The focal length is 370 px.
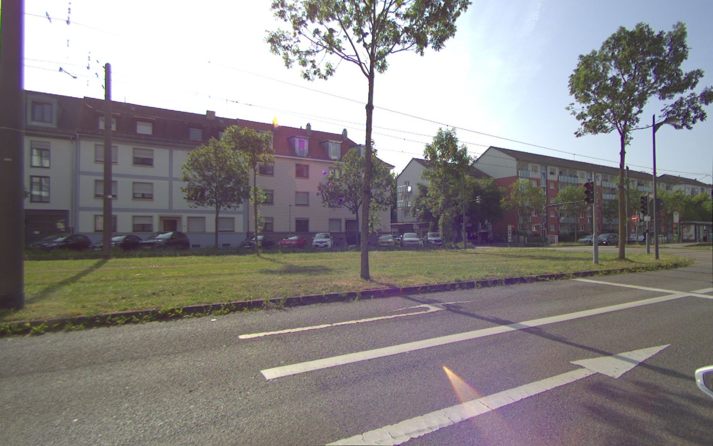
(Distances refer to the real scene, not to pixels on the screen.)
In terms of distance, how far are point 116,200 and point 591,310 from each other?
1476 inches

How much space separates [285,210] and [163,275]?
31222 millimetres

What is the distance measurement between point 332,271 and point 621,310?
7158 mm

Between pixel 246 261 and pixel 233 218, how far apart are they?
1011 inches

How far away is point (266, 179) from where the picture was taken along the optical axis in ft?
132

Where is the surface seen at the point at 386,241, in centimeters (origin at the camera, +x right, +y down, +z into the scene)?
(263, 141, 3502)

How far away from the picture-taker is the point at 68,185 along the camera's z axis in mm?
31479

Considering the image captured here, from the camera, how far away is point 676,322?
233 inches

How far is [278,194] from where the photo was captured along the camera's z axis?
4082cm

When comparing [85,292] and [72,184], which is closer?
[85,292]

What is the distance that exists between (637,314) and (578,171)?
82756 millimetres

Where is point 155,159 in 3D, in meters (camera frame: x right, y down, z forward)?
(-19.39, -6.05, 34.78)

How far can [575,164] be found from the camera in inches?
2969

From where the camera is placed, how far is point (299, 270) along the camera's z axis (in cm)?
1149

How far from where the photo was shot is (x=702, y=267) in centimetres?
1426

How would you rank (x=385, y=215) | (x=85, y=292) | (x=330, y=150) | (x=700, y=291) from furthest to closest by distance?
1. (x=385, y=215)
2. (x=330, y=150)
3. (x=700, y=291)
4. (x=85, y=292)

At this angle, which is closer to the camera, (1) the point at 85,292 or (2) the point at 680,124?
(1) the point at 85,292

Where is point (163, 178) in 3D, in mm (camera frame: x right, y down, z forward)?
(-18746, -4314, 35116)

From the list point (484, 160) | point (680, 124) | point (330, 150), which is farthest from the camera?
point (484, 160)

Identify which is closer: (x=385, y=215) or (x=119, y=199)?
(x=119, y=199)

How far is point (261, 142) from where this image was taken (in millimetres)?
18797

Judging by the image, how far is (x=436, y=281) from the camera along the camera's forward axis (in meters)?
8.92

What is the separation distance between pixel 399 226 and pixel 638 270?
192ft
